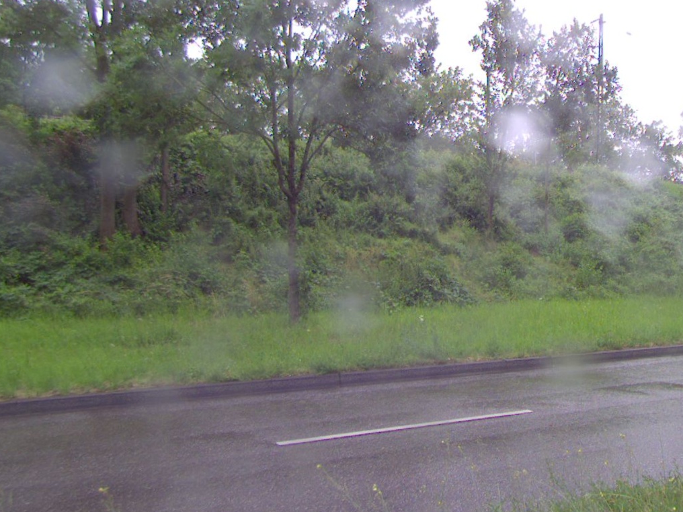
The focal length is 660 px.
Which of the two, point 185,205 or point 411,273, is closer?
point 411,273

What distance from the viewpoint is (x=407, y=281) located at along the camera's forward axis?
17575mm

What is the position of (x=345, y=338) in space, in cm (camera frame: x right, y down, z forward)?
(9, 146, 1222)

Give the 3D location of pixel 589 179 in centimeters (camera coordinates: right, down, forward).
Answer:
(1215, -360, 3114)

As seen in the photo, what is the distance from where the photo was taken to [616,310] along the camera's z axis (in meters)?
16.5

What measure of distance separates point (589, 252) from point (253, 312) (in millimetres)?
13537

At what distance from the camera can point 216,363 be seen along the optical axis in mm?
9632

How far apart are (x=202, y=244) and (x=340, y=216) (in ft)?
15.7

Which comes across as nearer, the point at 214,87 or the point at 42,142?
the point at 214,87

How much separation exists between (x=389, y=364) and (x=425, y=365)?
1.97ft

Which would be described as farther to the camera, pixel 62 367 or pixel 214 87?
pixel 214 87

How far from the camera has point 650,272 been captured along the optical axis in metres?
21.5

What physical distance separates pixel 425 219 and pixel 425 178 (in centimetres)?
374

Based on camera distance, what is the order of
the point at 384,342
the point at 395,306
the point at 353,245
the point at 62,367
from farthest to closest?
the point at 353,245
the point at 395,306
the point at 384,342
the point at 62,367

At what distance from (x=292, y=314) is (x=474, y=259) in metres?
9.39

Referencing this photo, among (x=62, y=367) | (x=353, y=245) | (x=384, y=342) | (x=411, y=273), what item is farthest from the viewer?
(x=353, y=245)

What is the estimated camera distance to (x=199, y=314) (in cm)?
1481

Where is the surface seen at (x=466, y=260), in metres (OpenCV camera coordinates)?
(3.91, 0.13, 20.17)

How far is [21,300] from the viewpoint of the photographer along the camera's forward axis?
1436cm

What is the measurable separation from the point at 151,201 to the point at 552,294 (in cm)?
1175

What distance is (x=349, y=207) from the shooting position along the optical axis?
21.8 meters

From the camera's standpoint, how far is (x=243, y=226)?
65.2ft

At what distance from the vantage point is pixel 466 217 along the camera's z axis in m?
24.1
